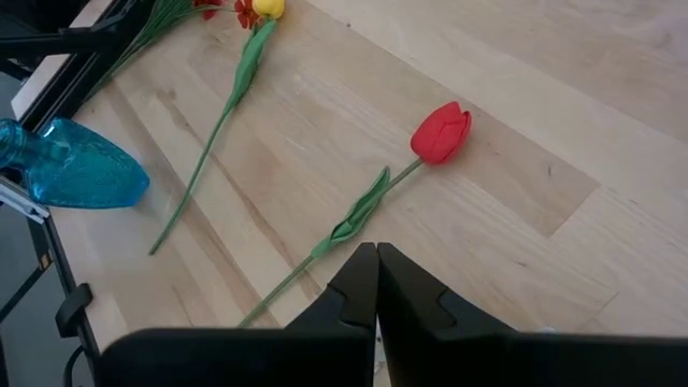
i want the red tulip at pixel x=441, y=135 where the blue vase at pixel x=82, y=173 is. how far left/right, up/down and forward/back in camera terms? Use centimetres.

32.4 left; 2.0 down; 9.5 forward

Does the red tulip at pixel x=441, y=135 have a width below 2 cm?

no

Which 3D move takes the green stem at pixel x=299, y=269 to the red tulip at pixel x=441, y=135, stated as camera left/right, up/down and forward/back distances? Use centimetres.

10.5 right; 10.3 up; 4.9 back

